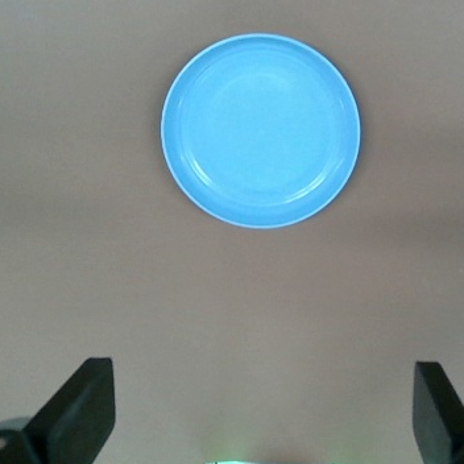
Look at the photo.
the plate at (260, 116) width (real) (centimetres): 19.7
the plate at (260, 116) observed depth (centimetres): 51.9
